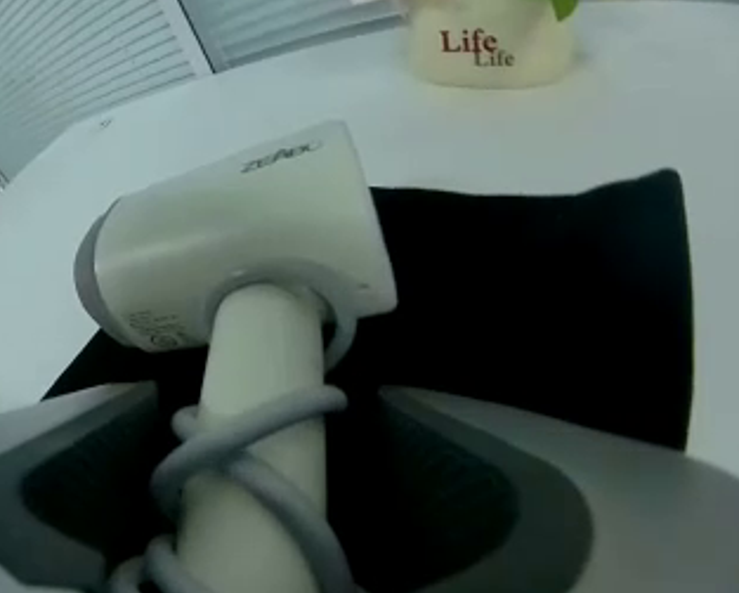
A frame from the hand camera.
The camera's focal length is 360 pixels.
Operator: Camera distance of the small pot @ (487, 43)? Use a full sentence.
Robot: The estimated depth of the small pot @ (487, 43) from the camera is 8.0 inches.
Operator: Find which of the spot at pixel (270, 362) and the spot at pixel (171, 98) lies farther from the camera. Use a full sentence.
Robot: Given the spot at pixel (270, 362) and the spot at pixel (171, 98), the farther one from the lens is the spot at pixel (171, 98).
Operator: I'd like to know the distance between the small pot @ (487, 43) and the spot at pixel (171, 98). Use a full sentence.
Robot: The 3D distance between the small pot @ (487, 43) and the spot at pixel (171, 98) comes to 17.5 inches.
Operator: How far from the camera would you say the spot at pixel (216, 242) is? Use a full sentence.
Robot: The distance between the lens and the spot at pixel (216, 242) is 3.6 inches.
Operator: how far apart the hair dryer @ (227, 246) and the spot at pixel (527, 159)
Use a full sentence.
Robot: Between the hair dryer @ (227, 246) and the spot at pixel (527, 159), the distance is 6.7 inches.
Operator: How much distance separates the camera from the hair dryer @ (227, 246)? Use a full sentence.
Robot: Relative to the camera, the hair dryer @ (227, 246) sits at a depth of 3.6 inches.
